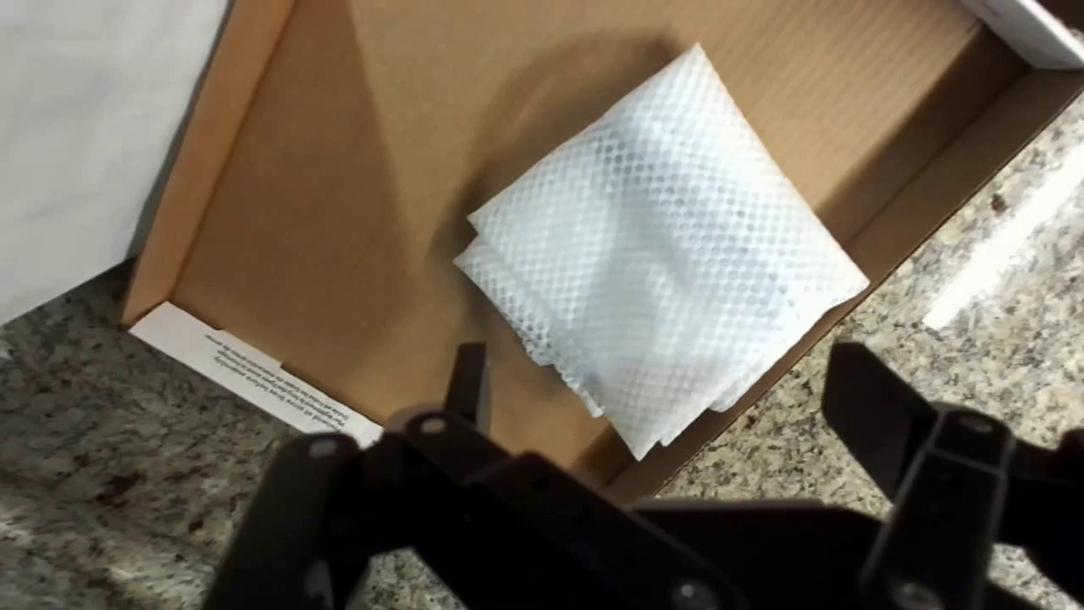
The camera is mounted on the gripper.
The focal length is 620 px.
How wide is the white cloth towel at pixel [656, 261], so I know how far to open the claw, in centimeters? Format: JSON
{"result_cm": 16.4}
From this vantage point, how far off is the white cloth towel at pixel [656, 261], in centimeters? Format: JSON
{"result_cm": 31.5}
